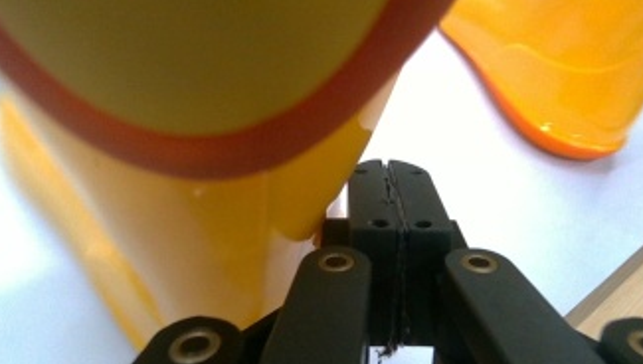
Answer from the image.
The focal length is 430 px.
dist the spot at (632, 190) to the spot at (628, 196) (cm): 0.7
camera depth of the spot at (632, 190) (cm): 22.2
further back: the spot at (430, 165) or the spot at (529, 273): spot at (430, 165)
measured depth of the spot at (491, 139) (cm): 24.3
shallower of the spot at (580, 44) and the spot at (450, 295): spot at (450, 295)
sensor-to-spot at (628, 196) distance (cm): 21.8
